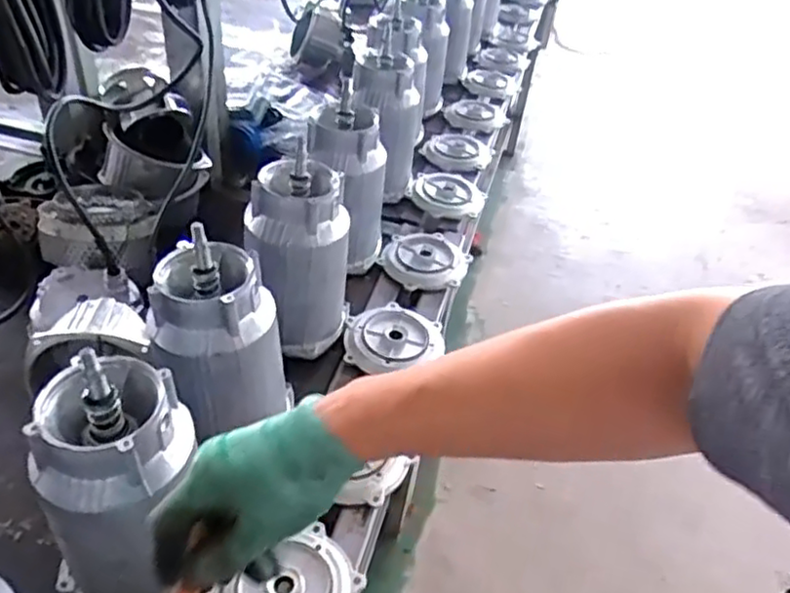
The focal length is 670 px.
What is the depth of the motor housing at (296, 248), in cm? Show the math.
Opposite edges: (300, 137), (300, 358)
Real size: about 26.3 cm
Apparent size = 358 - 137 = 221 px
Distance = focal length * real size / apparent size = 670 * 26.3 / 221 = 79.7 cm
